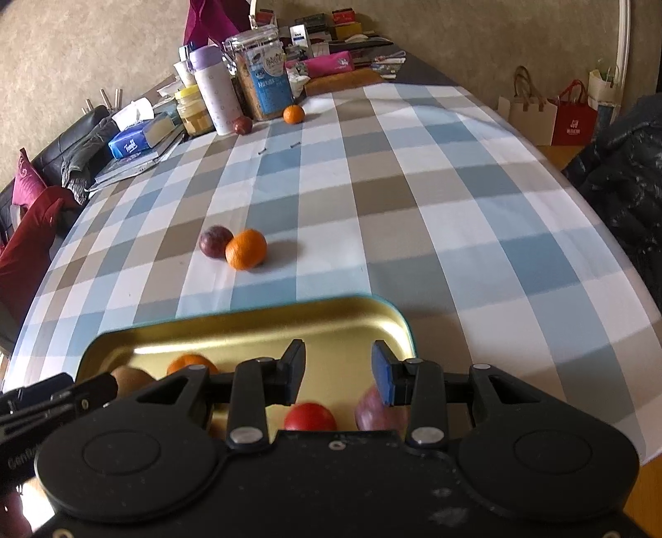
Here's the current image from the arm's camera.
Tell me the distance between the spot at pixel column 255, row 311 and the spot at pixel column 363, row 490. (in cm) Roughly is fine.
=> 19 centimeters
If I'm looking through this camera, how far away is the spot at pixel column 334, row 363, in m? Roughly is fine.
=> 0.21 meters
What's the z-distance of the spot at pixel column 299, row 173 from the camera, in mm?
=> 387 millimeters
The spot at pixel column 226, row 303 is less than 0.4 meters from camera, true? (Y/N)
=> Y
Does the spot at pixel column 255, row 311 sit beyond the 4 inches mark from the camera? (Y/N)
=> Y
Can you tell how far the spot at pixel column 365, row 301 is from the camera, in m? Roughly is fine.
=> 0.21 meters
